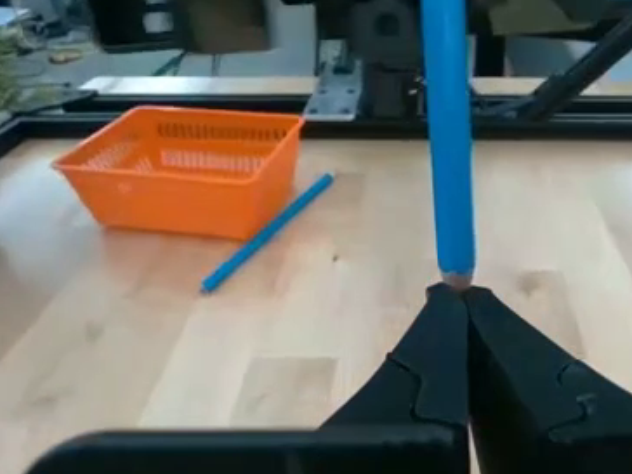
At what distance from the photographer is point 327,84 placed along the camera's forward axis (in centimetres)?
61.6

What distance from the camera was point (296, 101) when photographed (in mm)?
604

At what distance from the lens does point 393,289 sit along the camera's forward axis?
0.36 m

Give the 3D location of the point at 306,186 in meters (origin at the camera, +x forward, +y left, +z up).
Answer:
(0.486, 0.006, 0.043)

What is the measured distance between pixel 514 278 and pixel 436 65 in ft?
0.94

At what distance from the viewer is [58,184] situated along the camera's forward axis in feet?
1.73

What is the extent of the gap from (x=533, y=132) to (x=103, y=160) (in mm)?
379

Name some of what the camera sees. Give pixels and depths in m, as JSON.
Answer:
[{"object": "blue pencil", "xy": [445, 94], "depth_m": 0.101}]

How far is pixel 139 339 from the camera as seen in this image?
35.4 centimetres

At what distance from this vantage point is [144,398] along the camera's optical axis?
31.6 centimetres

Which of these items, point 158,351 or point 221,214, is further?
point 221,214

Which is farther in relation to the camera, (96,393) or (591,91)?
(591,91)

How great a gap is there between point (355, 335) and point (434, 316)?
0.25 metres

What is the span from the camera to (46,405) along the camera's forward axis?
0.32m

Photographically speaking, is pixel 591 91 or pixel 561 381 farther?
pixel 591 91

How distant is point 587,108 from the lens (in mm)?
534

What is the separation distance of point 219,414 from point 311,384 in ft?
0.16

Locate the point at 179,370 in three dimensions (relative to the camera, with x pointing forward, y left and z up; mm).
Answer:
(330, 73, -73)
